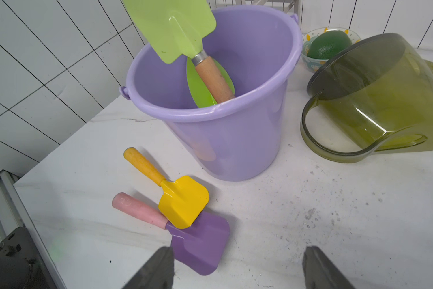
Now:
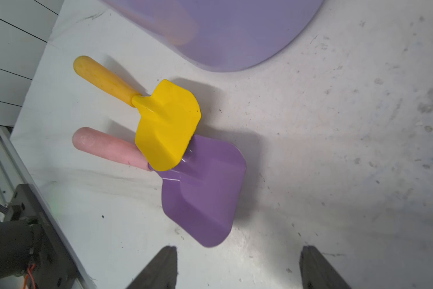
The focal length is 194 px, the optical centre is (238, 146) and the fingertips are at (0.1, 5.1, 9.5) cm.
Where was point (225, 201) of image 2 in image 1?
[214, 252]
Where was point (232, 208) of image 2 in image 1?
[219, 255]
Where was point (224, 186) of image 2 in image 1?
[214, 243]
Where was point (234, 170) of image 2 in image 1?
[223, 233]
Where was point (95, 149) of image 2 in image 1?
[129, 209]
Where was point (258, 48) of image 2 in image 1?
[242, 175]
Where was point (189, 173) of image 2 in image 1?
[190, 233]
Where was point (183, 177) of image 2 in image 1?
[186, 236]
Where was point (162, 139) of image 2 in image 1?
[177, 209]
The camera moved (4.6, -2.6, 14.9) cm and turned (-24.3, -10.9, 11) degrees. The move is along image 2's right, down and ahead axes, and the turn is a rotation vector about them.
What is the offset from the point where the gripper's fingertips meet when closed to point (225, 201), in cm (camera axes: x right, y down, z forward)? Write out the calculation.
In image 1: (214, 252)
Lens distortion: small, but non-square pixels can throw off triangulation
Depth by eye: about 14.7 cm
Right of the camera: about -1.0 cm
Down from the camera: about 3.9 cm
From the fingertips = (right, down, depth) - fingertips = (-1.0, 3.9, 14.7) - (0.1, 5.1, 9.5) = (-1.1, -1.2, 5.2) cm
Is that point where the fingertips would close? no
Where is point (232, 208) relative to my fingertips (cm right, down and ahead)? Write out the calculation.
In image 1: (219, 255)
Lens distortion: small, but non-square pixels can throw off triangulation
Depth by eye: about 14.1 cm
Right of the camera: about -0.4 cm
Down from the camera: about 4.2 cm
From the fingertips = (right, down, depth) - fingertips = (-0.4, 4.2, 14.1) - (0.1, 5.1, 9.5) = (-0.5, -0.9, 4.6) cm
Is that point where the fingertips would close? no
